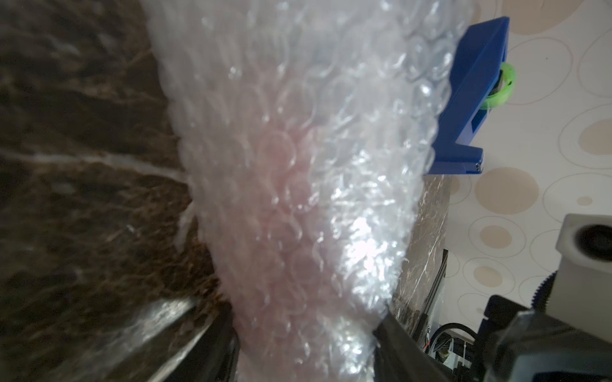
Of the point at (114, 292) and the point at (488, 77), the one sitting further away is the point at (488, 77).
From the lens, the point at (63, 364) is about 6.3 centimetres away.
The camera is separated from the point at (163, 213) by 7.6 centimetres.
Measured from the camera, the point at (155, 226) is 7.5 centimetres away.
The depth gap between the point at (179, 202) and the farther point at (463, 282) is 52.5 centimetres.
